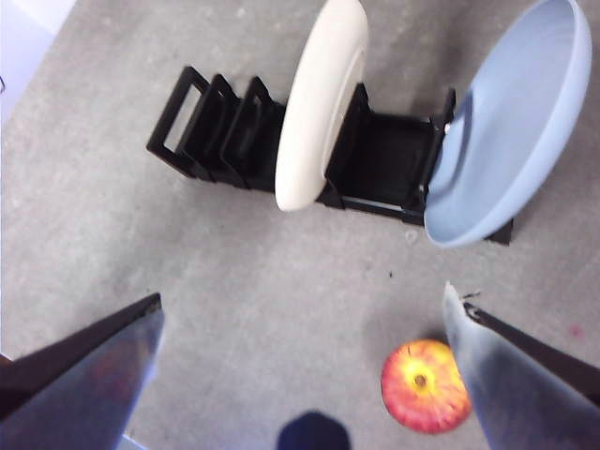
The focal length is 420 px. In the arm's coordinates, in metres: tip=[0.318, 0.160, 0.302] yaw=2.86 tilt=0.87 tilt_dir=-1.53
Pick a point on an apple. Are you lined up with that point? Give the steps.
Apple: pixel (424, 386)
Where the gripper would land, going straight down: (407, 377)
Offset right in the image ~ 0.011 m
Offset up in the image ~ -0.006 m
Image right, in the arm's axes = (cos(yaw), sin(yaw)) = (cos(2.86), sin(2.86)) = (-0.961, 0.278)
Image up, in the arm's axes = (-sin(yaw), cos(yaw)) = (-0.278, -0.961)
Move = offset right * image right + offset up * image up = 0.011 * (-0.961, 0.278) + (-0.006) * (-0.278, -0.961) = (-0.009, 0.009) m
New position = tip + move = (0.318, 0.160) + (-0.009, 0.009) = (0.309, 0.169) m
Length of the move = sqrt((-0.009)**2 + 0.009**2) = 0.013 m
Lined up (within 0.02 m)? 0.013 < 0.02, so yes
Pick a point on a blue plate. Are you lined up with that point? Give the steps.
Blue plate: pixel (511, 123)
Where the gripper would land, going straight down: (407, 377)
Offset right in the image ~ 0.105 m
Offset up in the image ~ 0.190 m
Image right, in the arm's axes = (cos(yaw), sin(yaw)) = (cos(2.86), sin(2.86)) = (-0.961, 0.278)
Image up, in the arm's axes = (-sin(yaw), cos(yaw)) = (-0.278, -0.961)
Move = offset right * image right + offset up * image up = 0.105 * (-0.961, 0.278) + 0.190 * (-0.278, -0.961) = (-0.154, -0.153) m
New position = tip + move = (0.318, 0.160) + (-0.154, -0.153) = (0.164, 0.007) m
Length of the move = sqrt((-0.154)**2 + (-0.153)**2) = 0.217 m
Lined up (within 0.02 m)? 0.217 >= 0.02, so no
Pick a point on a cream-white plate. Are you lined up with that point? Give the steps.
Cream-white plate: pixel (321, 104)
Where the gripper would land, going straight down: (407, 377)
Offset right in the image ~ -0.028 m
Offset up in the image ~ 0.176 m
Image right, in the arm's axes = (cos(yaw), sin(yaw)) = (cos(2.86), sin(2.86)) = (-0.961, 0.278)
Image up, in the arm's axes = (-sin(yaw), cos(yaw)) = (-0.278, -0.961)
Move = offset right * image right + offset up * image up = -0.028 * (-0.961, 0.278) + 0.176 * (-0.278, -0.961) = (-0.022, -0.177) m
New position = tip + move = (0.318, 0.160) + (-0.022, -0.177) = (0.296, -0.017) m
Length of the move = sqrt((-0.022)**2 + (-0.177)**2) = 0.178 m
Lined up (within 0.02 m)? 0.178 >= 0.02, so no
